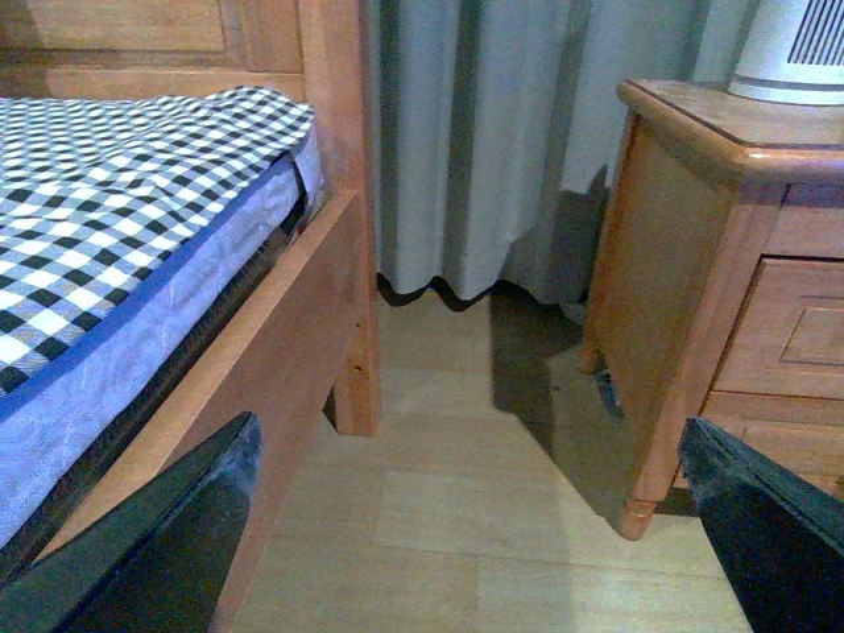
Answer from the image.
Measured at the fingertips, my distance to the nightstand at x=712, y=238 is 443 mm.
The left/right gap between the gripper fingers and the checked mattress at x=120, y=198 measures 174 mm left.
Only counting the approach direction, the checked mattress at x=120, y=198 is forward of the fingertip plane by 206 mm.
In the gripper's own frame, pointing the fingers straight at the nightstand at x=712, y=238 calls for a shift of 246 mm right and 94 mm down.
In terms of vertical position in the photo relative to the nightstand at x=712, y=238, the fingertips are further down.
